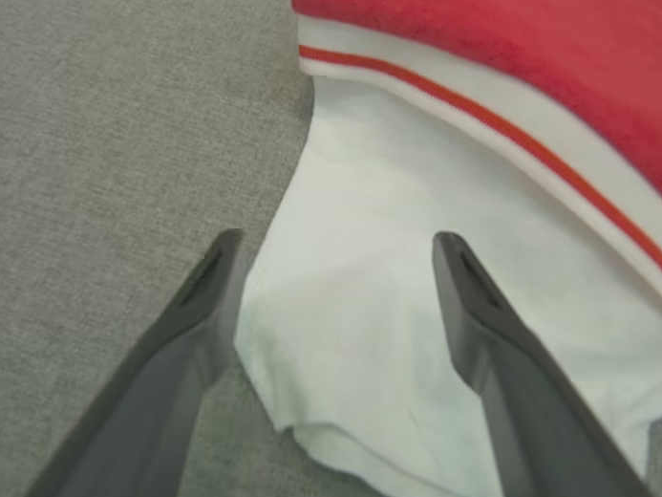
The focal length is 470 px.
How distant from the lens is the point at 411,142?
144mm

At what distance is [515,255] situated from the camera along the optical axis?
0.434ft

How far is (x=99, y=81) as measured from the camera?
16.1 centimetres

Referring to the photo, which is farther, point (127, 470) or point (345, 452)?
point (345, 452)

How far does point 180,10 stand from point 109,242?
0.348ft

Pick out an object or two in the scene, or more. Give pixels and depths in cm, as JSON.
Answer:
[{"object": "white sleeve", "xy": [384, 274], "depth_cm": 13.2}]

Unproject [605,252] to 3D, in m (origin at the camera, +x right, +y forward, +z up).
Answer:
(0.073, 0.126, -0.001)

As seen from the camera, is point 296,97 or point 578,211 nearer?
point 578,211

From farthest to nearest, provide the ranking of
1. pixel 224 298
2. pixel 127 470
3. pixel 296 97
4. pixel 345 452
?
pixel 296 97, pixel 345 452, pixel 224 298, pixel 127 470

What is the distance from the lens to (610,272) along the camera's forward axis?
0.409 feet

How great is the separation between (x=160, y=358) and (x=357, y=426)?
0.197 ft

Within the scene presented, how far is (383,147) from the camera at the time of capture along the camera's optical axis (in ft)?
0.484

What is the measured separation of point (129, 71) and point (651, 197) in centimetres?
16.9

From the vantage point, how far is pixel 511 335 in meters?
0.078

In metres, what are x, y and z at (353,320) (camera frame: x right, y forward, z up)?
(0.006, 0.127, -0.019)

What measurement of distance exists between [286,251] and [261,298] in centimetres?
1.6

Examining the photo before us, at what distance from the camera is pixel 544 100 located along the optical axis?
120mm

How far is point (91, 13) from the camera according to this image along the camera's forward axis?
17.8 cm
